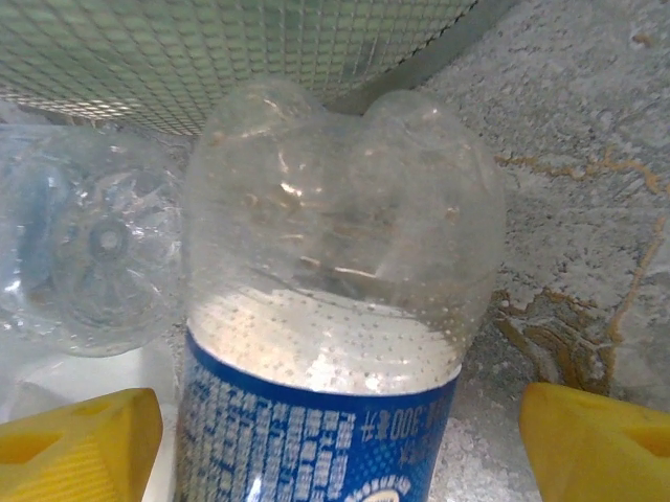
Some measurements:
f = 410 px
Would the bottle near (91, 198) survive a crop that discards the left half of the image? no
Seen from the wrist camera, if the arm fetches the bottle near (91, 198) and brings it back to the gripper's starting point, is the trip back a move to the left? no
